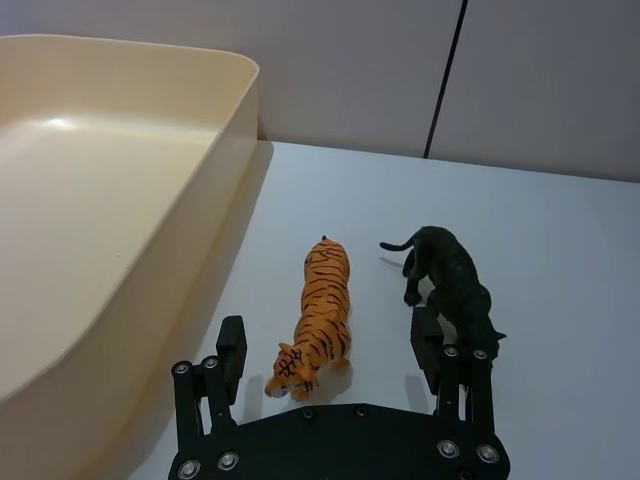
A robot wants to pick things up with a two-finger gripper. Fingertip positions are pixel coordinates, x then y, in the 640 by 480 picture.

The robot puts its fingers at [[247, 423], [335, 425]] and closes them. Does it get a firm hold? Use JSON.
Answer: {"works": false, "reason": "slips"}

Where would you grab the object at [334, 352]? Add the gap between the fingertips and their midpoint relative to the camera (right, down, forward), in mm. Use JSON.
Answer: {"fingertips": [[278, 318], [364, 338]], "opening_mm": 50, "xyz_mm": [1, 50, 222]}

